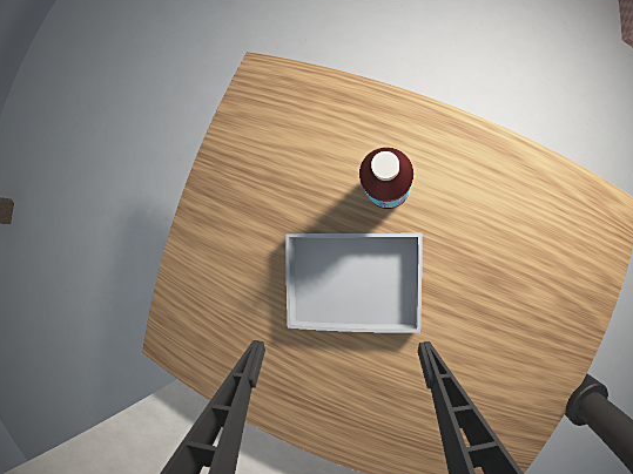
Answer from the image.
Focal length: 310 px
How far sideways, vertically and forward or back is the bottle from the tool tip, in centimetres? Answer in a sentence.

To touch the bottle, the robot must shift its gripper 4.7 cm to the right, 2.5 cm up and 22.6 cm forward.

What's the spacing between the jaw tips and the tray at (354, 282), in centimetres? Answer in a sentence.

The Euclidean distance from the gripper fingertips to the tray is 33.7 cm.

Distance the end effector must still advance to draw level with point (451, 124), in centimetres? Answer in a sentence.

Point (451, 124) lies ahead of the gripper tips, along the gripper axis, by 38.2 cm.

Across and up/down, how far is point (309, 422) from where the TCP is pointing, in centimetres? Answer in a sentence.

To face point (309, 422) head-on, the hand should translate 6.6 cm to the left and 39.7 cm down.

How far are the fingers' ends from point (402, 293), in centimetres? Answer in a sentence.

The separation between the fingertips and point (402, 293) measures 33.8 cm.

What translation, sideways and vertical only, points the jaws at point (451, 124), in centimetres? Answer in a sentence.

The alignment correction needed for point (451, 124) in the tool frame is 17.1 cm to the right and 6.9 cm up.

